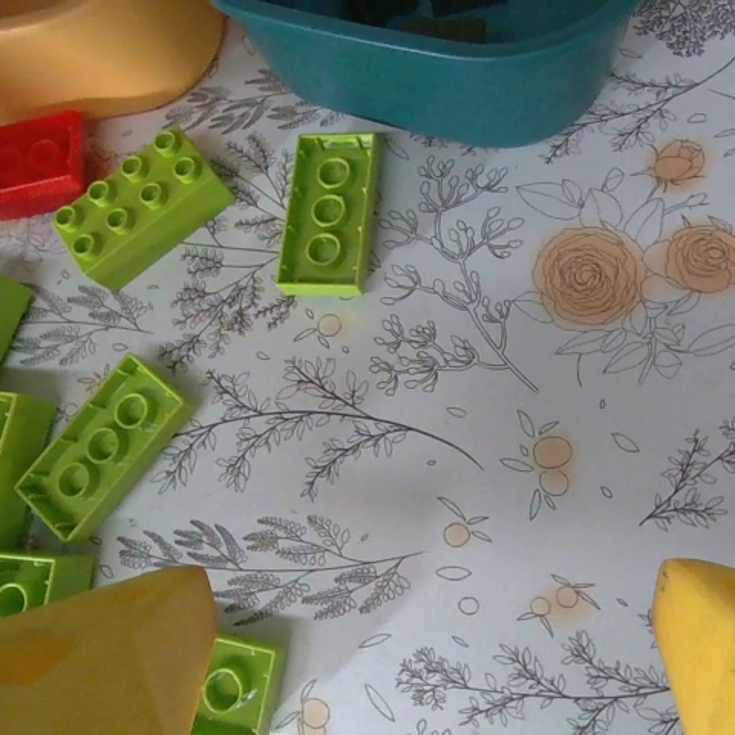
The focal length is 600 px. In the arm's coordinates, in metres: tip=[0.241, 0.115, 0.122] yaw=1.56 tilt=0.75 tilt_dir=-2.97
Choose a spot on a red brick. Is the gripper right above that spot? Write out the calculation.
Red brick: at (29, 158)
Going straight down, the gripper lands at: (487, 569)
Gap right in the image ≈ -0.176 m
Gap up in the image ≈ 0.162 m
Image right, in the arm's axes = (cos(yaw), sin(yaw)) = (cos(1.56), sin(1.56)) = (0.011, 1.000)
Image up, in the arm's axes = (-sin(yaw), cos(yaw)) = (-1.000, 0.011)
Move = gap right × image right + gap up × image up = -0.176 × (0.011, 1.000) + 0.162 × (-1.000, 0.011) = (-0.164, -0.174) m
Goal = tip + move = (0.241, 0.115) + (-0.164, -0.174) = (0.077, -0.059) m
Length of the move = √((-0.164)² + (-0.174)²) = 0.239 m
Lined up (within 0.02 m)? 0.239 ≥ 0.02, so no
